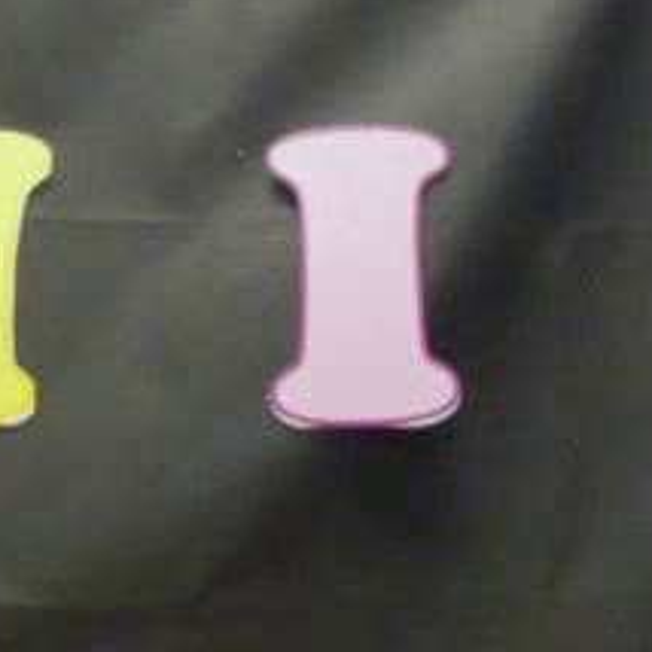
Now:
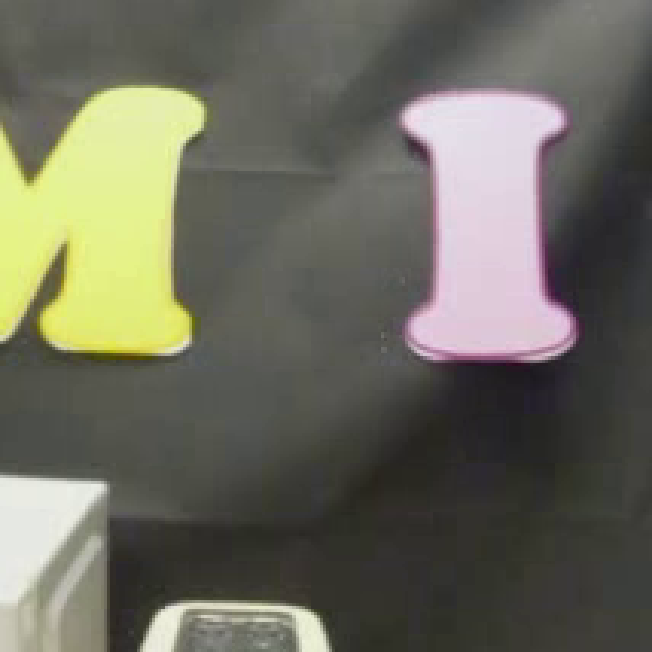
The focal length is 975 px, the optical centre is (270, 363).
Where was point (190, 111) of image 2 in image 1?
[36, 155]
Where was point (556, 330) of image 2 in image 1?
[438, 392]
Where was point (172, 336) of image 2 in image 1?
[14, 403]
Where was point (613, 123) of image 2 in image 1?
[505, 160]
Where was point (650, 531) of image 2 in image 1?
[552, 606]
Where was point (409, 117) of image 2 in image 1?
[276, 157]
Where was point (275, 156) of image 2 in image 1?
[130, 203]
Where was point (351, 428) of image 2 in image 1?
[214, 502]
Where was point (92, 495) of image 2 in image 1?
out of view
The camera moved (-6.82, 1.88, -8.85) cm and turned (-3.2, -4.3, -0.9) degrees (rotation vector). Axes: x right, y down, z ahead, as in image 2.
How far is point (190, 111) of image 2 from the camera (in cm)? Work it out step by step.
Same point in image 1: (36, 155)
Lens distortion: too large to triangulate
Depth by eye ≈ 97.2 cm
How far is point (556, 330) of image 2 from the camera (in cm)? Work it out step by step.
Same point in image 1: (438, 392)
Lens distortion: too large to triangulate
Depth by eye ≈ 95.3 cm
